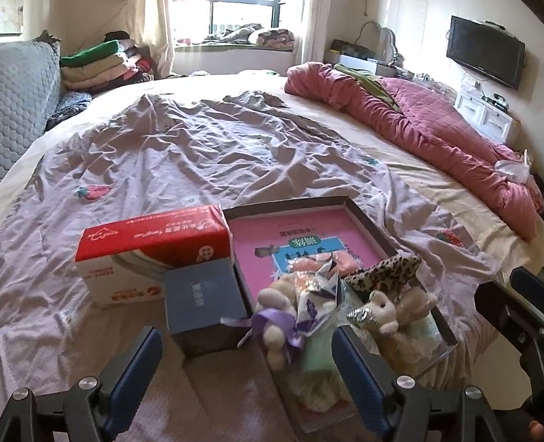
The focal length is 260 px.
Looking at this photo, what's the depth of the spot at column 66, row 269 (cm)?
28.8 centimeters
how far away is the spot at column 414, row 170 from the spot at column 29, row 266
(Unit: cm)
94.0 centimeters
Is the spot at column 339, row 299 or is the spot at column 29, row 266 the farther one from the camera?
the spot at column 29, row 266
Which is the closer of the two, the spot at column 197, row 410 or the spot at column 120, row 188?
the spot at column 197, row 410
